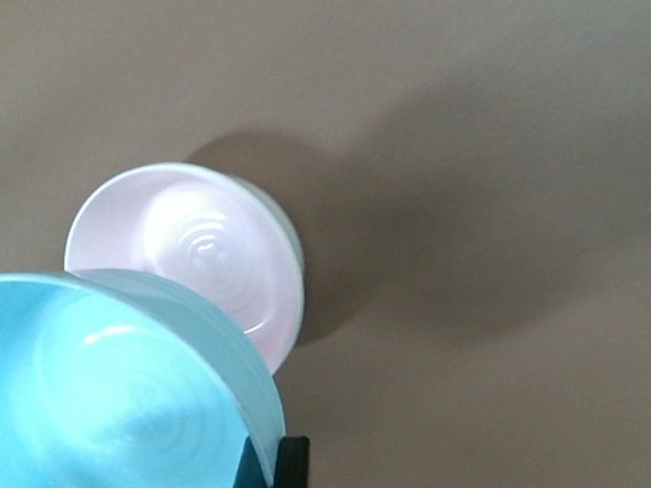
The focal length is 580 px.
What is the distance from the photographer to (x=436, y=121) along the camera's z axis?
0.271 m

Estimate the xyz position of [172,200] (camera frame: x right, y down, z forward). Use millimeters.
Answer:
(-74, -21, 277)

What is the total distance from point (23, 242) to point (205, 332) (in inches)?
9.72

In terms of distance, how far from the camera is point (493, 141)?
10.54 inches

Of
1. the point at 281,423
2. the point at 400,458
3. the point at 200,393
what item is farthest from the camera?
the point at 400,458

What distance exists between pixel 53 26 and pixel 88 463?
0.228 m

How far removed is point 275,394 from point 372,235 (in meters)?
0.145

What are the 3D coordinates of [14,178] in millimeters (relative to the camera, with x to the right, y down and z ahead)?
(-181, -38, 332)

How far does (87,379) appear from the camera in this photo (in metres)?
0.184

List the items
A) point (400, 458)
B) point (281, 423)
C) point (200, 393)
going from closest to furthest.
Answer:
point (281, 423) < point (200, 393) < point (400, 458)

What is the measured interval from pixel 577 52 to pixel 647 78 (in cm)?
3.1

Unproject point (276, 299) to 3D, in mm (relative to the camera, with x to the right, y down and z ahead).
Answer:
(-24, 27, 286)

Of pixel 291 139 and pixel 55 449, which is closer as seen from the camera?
pixel 55 449

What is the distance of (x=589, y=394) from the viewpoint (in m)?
0.289

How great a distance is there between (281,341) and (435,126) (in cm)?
12.8

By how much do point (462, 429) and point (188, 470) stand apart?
6.77 inches

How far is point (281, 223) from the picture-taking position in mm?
282

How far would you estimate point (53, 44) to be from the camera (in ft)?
0.997

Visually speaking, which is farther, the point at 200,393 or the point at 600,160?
the point at 600,160

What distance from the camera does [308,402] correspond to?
1.074 ft

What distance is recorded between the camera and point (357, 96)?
0.276 metres

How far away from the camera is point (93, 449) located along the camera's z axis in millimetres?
190

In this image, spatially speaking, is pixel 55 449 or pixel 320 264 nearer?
pixel 55 449
